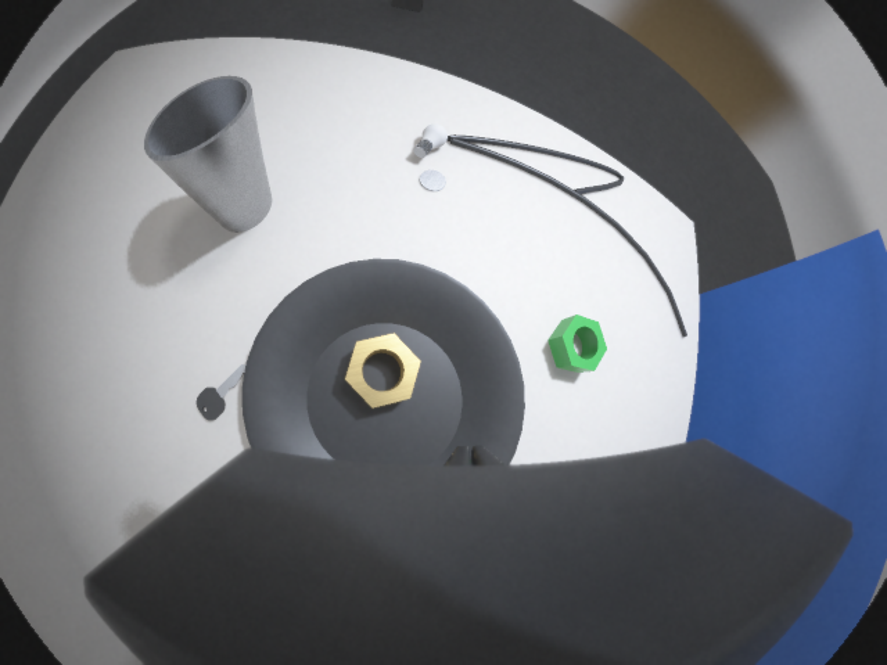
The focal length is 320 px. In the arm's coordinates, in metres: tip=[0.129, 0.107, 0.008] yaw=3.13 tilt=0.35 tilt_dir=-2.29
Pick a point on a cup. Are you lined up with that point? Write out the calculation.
Cup: pixel (219, 161)
Spot straight below the gripper: (422, 426)
Error right in the image: about -0.122 m
Error up in the image: about 0.129 m
Image right, in the arm's axes = (cos(yaw), sin(yaw)) = (cos(3.13), sin(3.13)) = (-1.000, 0.012)
Image up, in the arm's axes = (-sin(yaw), cos(yaw)) = (-0.012, -1.000)
Move = error right * image right + error up * image up = -0.122 * (-1.000, 0.012) + 0.129 * (-0.012, -1.000) = (0.120, -0.130) m
New position = tip + move = (0.129, 0.107) + (0.120, -0.130) = (0.249, -0.023) m
Length of the move = sqrt(0.120^2 + (-0.130)^2) = 0.177 m
Lined up (within 0.02 m)? 0.177 >= 0.02, so no
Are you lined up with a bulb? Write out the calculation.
Bulb: pixel (431, 139)
Spot straight below the gripper: (422, 426)
Error right in the image: about -0.002 m
Error up in the image: about 0.216 m
Image right, in the arm's axes = (cos(yaw), sin(yaw)) = (cos(3.13), sin(3.13)) = (-1.000, 0.012)
Image up, in the arm's axes = (-sin(yaw), cos(yaw)) = (-0.012, -1.000)
Move = error right * image right + error up * image up = -0.002 * (-1.000, 0.012) + 0.216 * (-0.012, -1.000) = (-0.001, -0.216) m
New position = tip + move = (0.129, 0.107) + (-0.001, -0.216) = (0.128, -0.109) m
Length of the move = sqrt((-0.001)^2 + (-0.216)^2) = 0.216 m
Lined up (within 0.02 m)? 0.216 >= 0.02, so no
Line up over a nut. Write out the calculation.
Nut: pixel (405, 359)
Spot straight below the gripper: (422, 426)
Error right in the image: about -0.014 m
Error up in the image: about 0.042 m
Image right, in the arm's axes = (cos(yaw), sin(yaw)) = (cos(3.13), sin(3.13)) = (-1.000, 0.012)
Image up, in the arm's axes = (-sin(yaw), cos(yaw)) = (-0.012, -1.000)
Move = error right * image right + error up * image up = -0.014 * (-1.000, 0.012) + 0.042 * (-0.012, -1.000) = (0.013, -0.042) m
New position = tip + move = (0.129, 0.107) + (0.013, -0.042) = (0.142, 0.065) m
Length of the move = sqrt(0.013^2 + (-0.042)^2) = 0.044 m
Lined up to begin with (within 0.02 m)? 0.044 >= 0.02, so no
